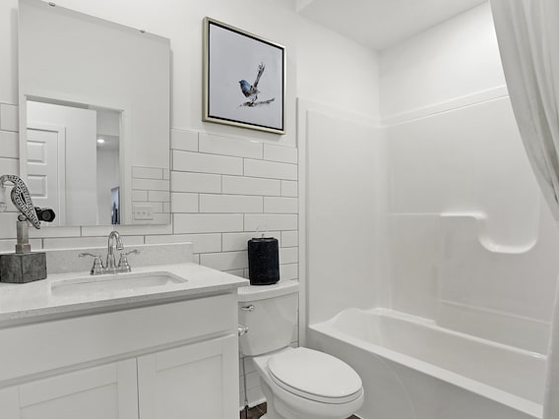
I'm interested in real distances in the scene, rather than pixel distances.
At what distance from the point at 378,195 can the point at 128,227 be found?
6.04 feet

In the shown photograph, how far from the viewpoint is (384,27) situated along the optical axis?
2.41 meters

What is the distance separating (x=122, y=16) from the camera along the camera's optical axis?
1.57 metres

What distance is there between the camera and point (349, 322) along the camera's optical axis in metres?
2.37

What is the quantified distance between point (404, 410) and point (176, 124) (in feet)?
5.90

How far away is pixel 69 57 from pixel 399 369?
2.06 m

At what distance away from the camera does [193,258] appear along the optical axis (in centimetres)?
177

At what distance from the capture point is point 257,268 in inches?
73.5

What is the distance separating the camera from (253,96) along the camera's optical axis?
6.53ft

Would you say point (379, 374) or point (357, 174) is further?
point (357, 174)

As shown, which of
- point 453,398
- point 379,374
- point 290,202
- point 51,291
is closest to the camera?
point 51,291

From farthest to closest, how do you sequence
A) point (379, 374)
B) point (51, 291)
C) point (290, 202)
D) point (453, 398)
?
point (290, 202)
point (379, 374)
point (453, 398)
point (51, 291)

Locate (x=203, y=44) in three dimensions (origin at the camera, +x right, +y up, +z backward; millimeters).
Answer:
(-399, 859, -1800)

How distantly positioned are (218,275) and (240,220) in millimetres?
622

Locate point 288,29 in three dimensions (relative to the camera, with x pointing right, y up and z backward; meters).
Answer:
(0.06, 1.14, -2.20)

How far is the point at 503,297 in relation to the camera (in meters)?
2.03

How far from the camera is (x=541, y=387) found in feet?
5.87

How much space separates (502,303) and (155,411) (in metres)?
1.92

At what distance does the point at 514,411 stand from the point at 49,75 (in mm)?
2252

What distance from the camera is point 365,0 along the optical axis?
83.9 inches

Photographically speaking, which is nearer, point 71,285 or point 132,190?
point 71,285

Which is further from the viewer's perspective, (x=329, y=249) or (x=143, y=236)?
(x=329, y=249)

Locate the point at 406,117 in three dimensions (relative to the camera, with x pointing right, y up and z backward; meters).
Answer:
(0.93, 0.67, -2.56)
